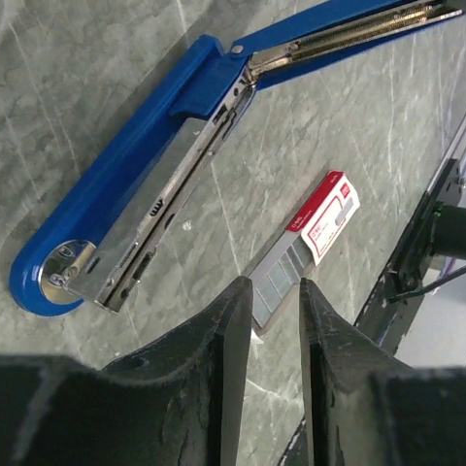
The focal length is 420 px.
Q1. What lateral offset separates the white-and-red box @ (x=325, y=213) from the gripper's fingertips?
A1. Right: 2.9 cm.

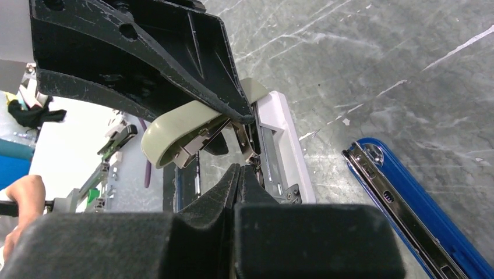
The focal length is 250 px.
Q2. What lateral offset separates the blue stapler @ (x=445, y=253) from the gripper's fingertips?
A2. Right: 12.4 cm.

